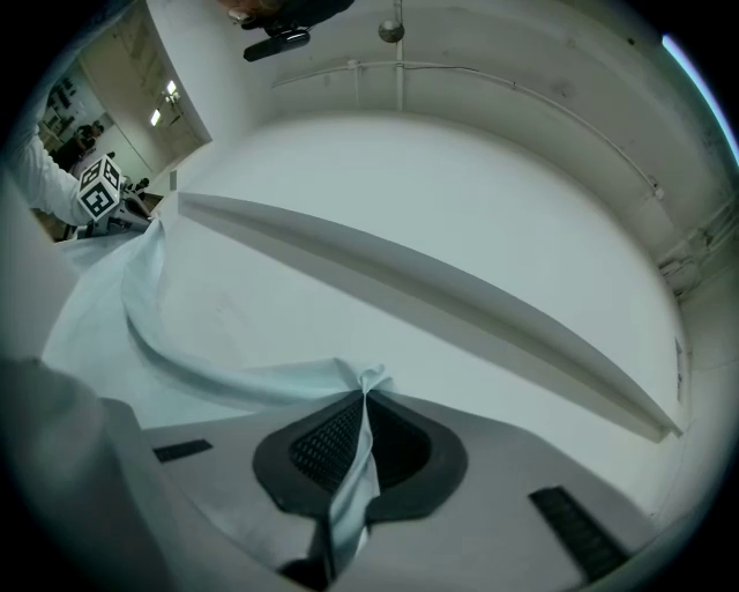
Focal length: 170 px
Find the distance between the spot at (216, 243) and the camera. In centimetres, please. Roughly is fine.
79 cm
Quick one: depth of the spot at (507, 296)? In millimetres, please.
409 mm
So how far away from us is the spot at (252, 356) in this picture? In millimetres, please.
537 mm
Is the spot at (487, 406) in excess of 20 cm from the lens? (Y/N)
Y
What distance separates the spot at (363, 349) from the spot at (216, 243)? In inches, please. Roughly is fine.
40 in
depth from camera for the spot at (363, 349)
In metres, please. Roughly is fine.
0.52 m
